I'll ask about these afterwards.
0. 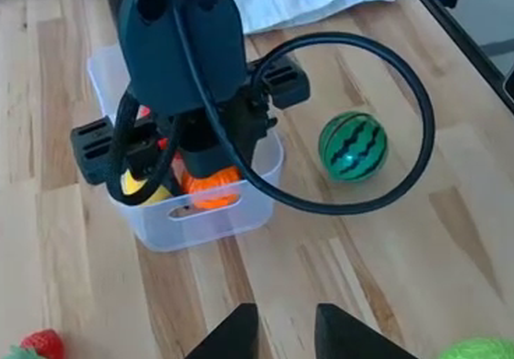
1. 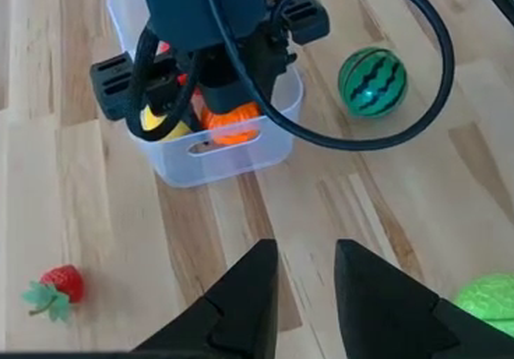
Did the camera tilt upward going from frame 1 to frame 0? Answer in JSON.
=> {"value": "yes"}
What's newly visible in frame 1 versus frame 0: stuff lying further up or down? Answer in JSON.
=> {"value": "down"}
